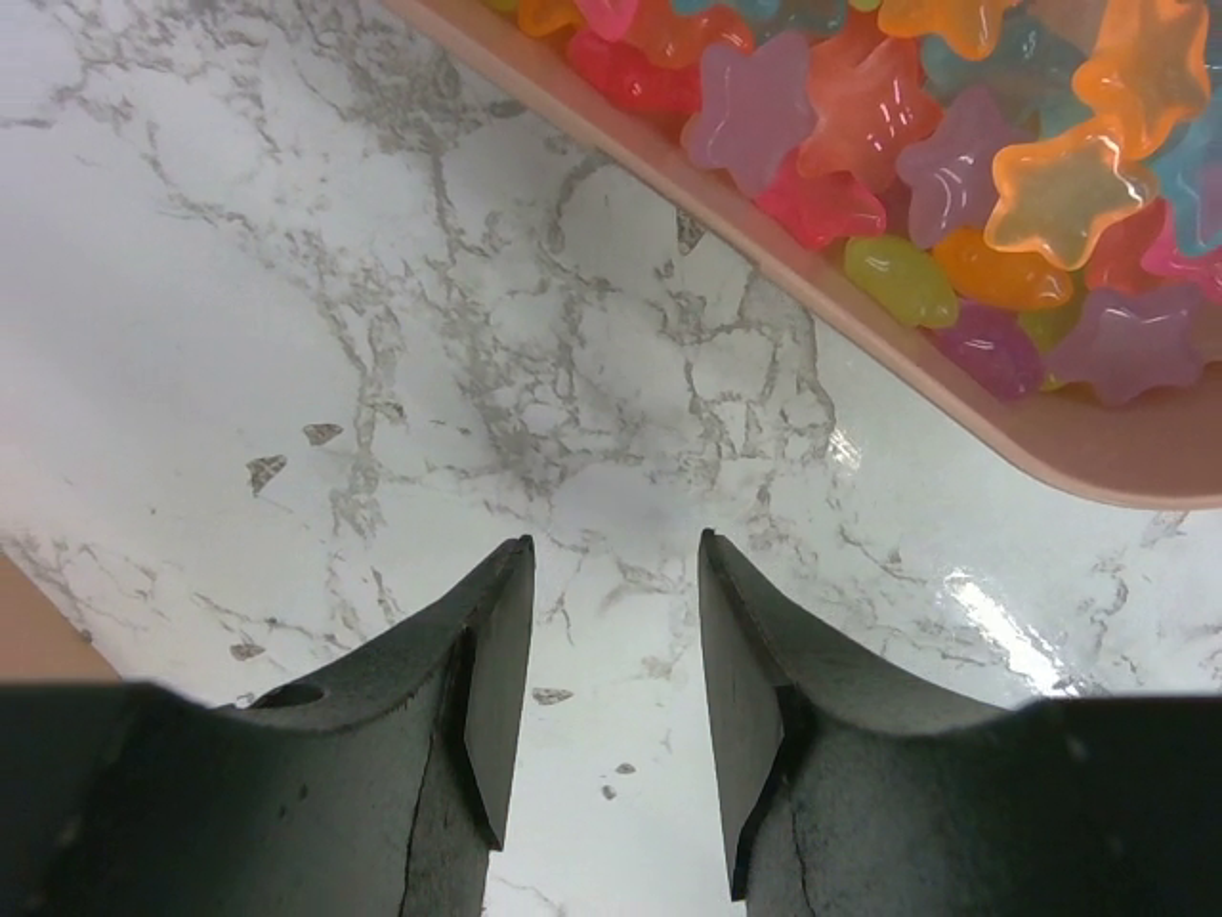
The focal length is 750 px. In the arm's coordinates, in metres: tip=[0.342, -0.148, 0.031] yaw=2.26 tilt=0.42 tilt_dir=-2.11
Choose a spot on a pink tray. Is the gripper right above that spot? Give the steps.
Pink tray: pixel (1148, 453)
Going straight down, the gripper lands at: (627, 505)
Offset right in the picture ~ 0.083 m
Offset up in the picture ~ 0.035 m
Picture right, in the arm's axes = (cos(yaw), sin(yaw)) = (cos(2.26), sin(2.26)) = (-0.636, 0.772)
Picture up, in the arm's axes = (-sin(yaw), cos(yaw)) = (-0.772, -0.636)
Move = offset right * picture right + offset up * picture up = 0.083 * (-0.636, 0.772) + 0.035 * (-0.772, -0.636) = (-0.080, 0.042) m
New position = tip + move = (0.342, -0.148) + (-0.080, 0.042) = (0.262, -0.106) m
Length of the move = sqrt((-0.080)**2 + 0.042**2) = 0.090 m
Lined up (within 0.02 m)? 0.090 >= 0.02, so no
